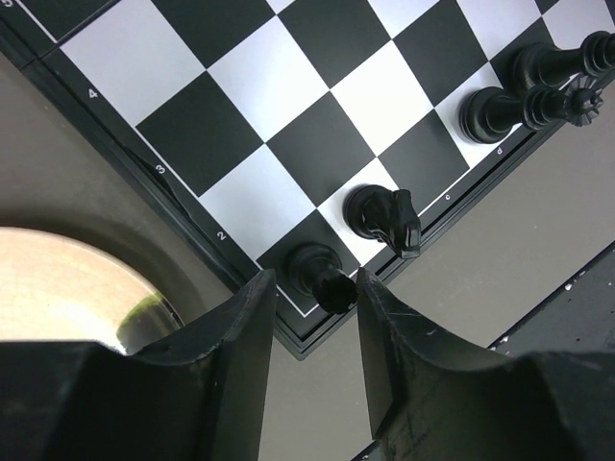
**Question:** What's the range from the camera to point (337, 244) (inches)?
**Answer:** 6.7 inches from the camera.

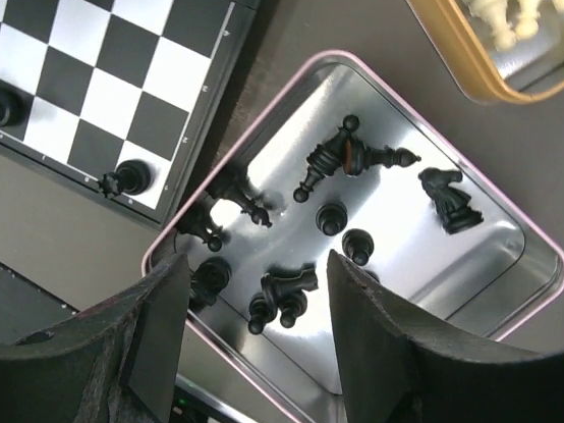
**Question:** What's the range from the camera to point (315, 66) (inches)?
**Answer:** 8.9 inches from the camera.

